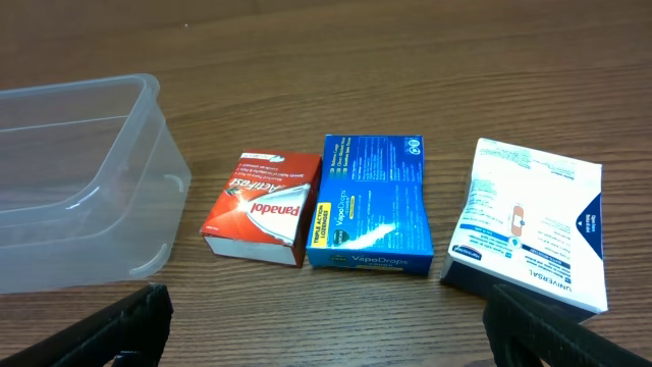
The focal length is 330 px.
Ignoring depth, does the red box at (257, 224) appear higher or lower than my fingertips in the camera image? higher
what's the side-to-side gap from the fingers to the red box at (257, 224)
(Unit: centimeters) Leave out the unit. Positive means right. -4.6
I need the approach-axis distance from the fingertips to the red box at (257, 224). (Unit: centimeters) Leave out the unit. 12.5
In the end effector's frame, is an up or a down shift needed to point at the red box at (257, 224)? down
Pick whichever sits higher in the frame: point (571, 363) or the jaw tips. the jaw tips
